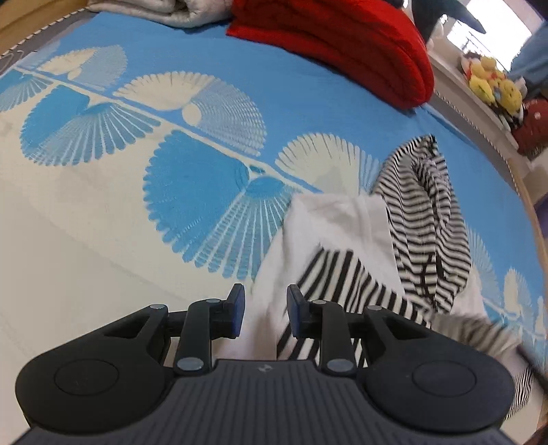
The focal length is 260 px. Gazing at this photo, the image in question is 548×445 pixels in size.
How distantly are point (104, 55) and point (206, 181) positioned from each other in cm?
42.6

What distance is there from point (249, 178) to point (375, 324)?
26.2 cm

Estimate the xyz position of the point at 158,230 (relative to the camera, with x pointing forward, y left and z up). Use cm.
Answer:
(25.2, 11.5, -0.3)

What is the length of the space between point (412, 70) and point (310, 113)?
1.070 feet

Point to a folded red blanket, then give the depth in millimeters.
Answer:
[342,41], 473 millimeters

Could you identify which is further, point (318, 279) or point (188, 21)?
point (188, 21)

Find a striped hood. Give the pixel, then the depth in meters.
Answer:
[427, 212], 0.351 meters

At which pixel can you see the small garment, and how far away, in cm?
(342, 233), 31.6 cm

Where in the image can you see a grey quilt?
[164,10]

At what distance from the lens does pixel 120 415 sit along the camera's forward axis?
36mm

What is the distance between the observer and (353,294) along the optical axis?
0.906ft

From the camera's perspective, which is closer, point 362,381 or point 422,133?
point 362,381

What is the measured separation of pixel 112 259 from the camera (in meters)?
0.222

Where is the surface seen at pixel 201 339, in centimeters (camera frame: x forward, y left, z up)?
(7.2, 2.1, -3.5)

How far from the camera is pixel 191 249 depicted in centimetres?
25.4

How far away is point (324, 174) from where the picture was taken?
0.364 m

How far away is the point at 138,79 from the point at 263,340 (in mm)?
455

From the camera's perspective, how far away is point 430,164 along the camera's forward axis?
1.350 ft

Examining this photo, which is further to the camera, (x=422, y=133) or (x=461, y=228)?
(x=422, y=133)

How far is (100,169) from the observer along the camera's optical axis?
0.857ft

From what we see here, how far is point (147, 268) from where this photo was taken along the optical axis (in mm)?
230
